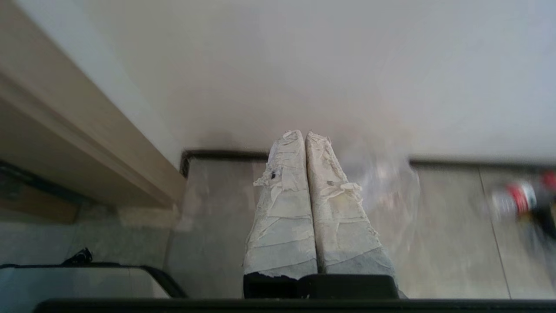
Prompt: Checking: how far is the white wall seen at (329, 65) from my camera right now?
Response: 0.451 m.

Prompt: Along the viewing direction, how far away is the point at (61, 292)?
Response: 0.419 m.

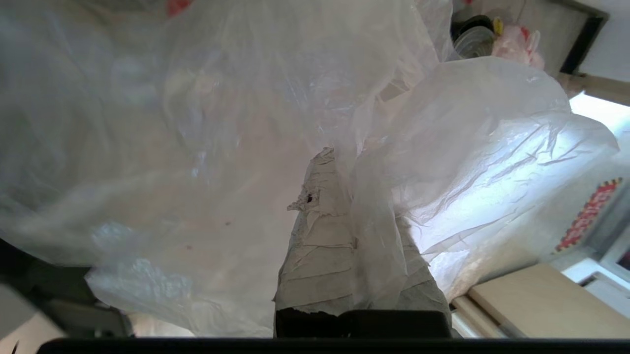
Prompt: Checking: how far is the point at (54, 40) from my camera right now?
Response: 0.432 m.

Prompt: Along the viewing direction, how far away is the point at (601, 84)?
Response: 1.050 m.

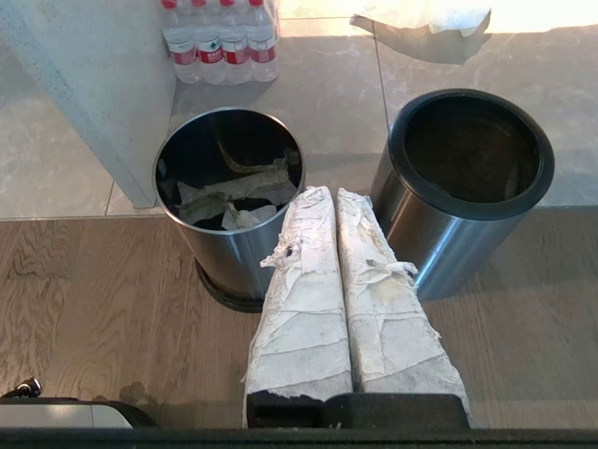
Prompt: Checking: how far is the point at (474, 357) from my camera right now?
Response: 0.699 m.

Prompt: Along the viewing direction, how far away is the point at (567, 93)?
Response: 0.976 m.

